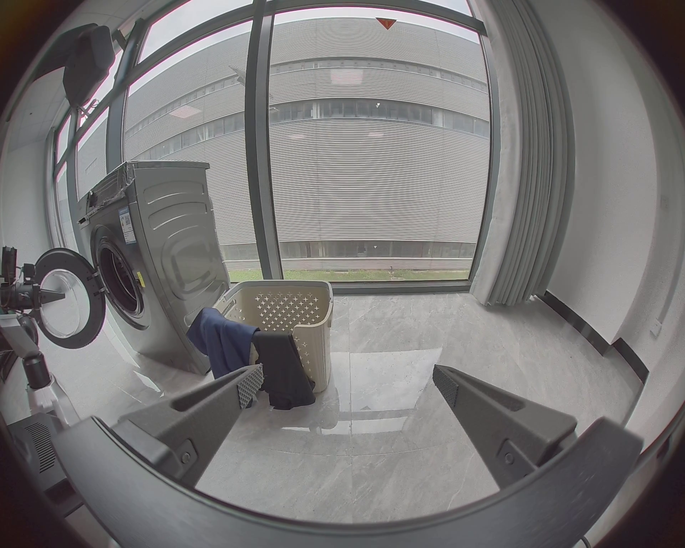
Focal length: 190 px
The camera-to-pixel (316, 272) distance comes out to 1.275 metres.
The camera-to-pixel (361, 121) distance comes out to 0.873 metres.
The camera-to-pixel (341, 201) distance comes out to 1.075 metres.
